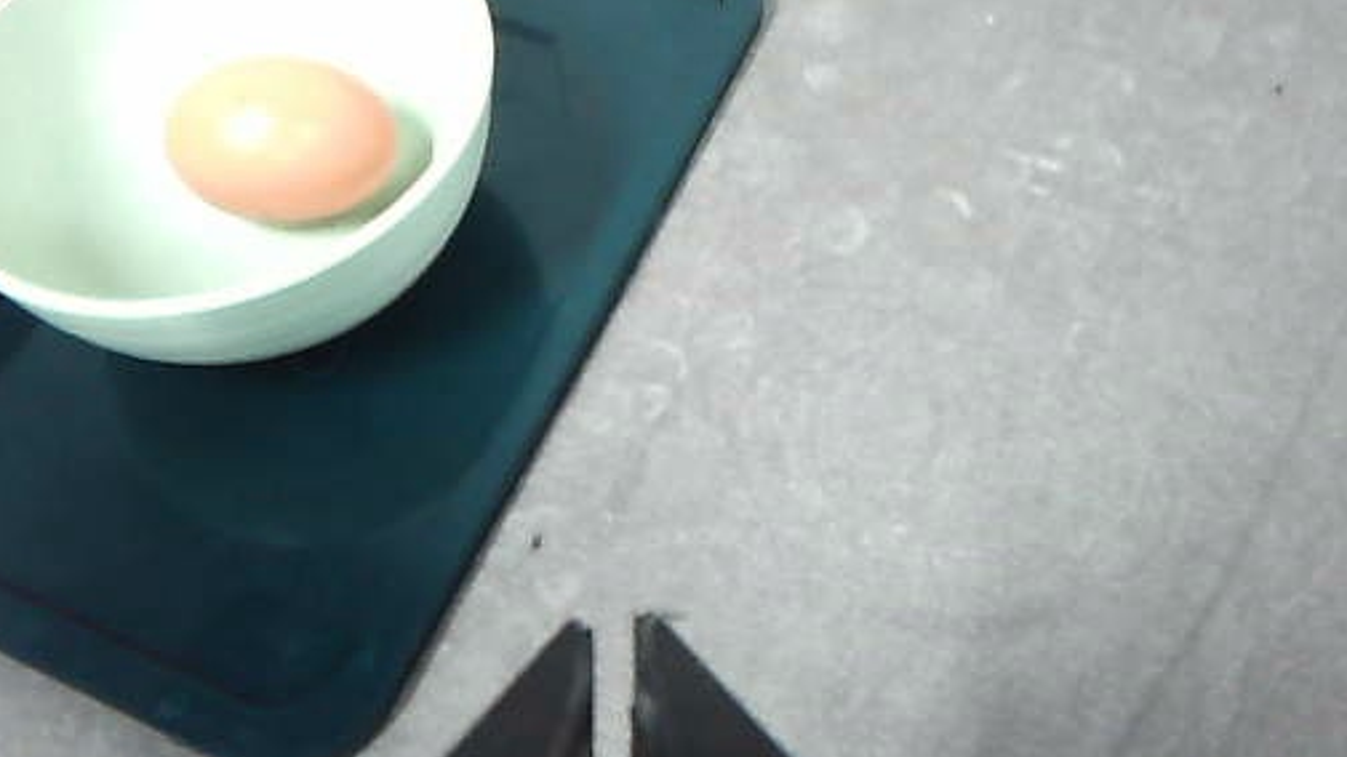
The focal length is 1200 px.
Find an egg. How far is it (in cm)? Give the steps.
Location: (281, 139)
Opposite edges: (166, 139), (396, 139)
Size in the image = 396 − 166 = 230 px
Real size ≈ 5.8 cm
Distance = focal length × real size / size in the image = 1200 × 5.8 / 230 = 30.3 cm
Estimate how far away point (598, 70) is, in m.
0.353
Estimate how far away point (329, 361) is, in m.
0.307
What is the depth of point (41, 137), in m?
0.297
